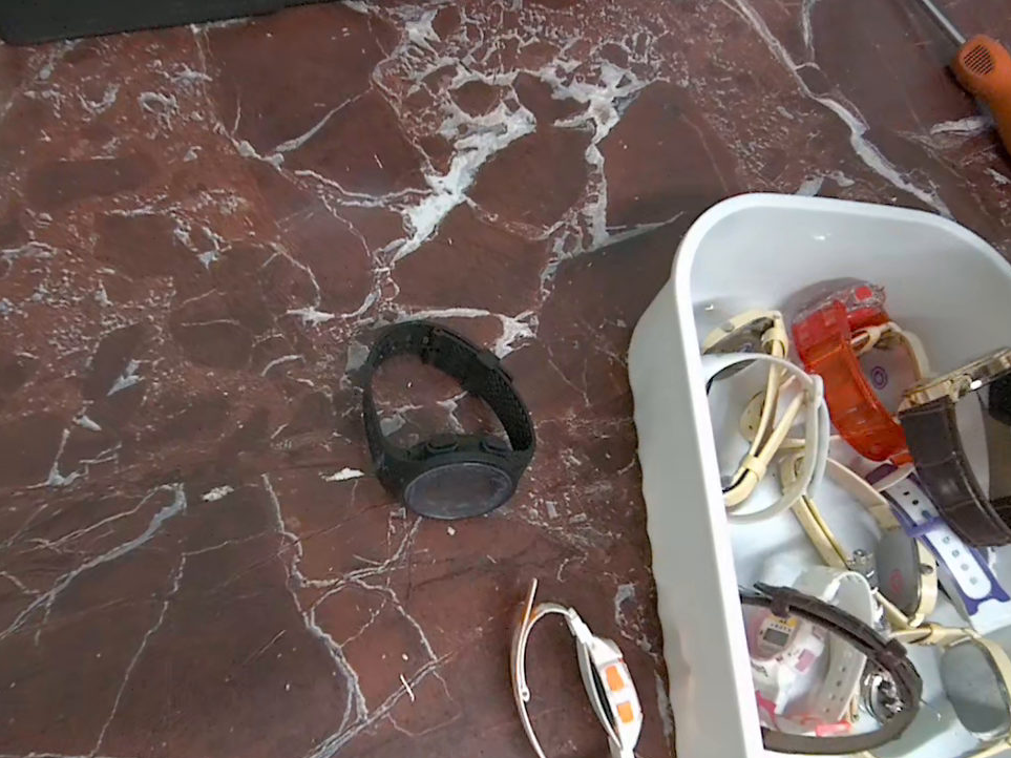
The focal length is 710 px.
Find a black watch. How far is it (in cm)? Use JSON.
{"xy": [454, 478], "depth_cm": 25.3}
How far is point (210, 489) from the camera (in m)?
0.27
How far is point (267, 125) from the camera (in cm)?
32.6
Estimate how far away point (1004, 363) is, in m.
0.27
